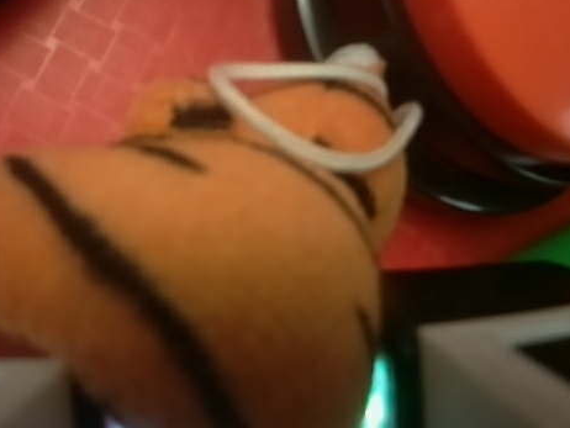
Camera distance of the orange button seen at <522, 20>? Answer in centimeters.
5.5 cm
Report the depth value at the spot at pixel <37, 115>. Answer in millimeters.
63 mm
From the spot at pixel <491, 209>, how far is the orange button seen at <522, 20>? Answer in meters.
0.038 m
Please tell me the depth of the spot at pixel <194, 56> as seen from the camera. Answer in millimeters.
72 mm
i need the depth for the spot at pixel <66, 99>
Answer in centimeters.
6.5 cm
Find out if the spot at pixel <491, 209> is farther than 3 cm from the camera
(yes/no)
Yes
